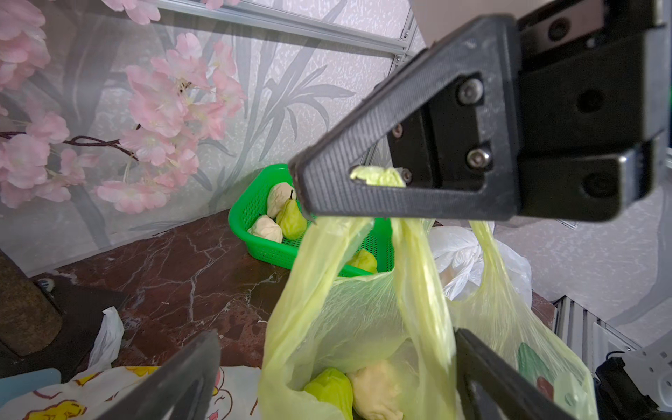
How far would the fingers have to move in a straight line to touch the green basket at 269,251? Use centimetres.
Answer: ~38.0 centimetres
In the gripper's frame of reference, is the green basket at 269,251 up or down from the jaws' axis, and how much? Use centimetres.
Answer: 18.5 centimetres down
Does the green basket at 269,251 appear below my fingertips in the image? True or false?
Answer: False
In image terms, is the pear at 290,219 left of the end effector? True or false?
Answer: True
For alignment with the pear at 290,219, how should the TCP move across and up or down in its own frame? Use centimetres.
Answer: 9.8 centimetres left, 17.1 centimetres down
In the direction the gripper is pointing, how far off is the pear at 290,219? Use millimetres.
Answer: ~398 millimetres
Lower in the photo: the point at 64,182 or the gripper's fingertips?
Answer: The gripper's fingertips
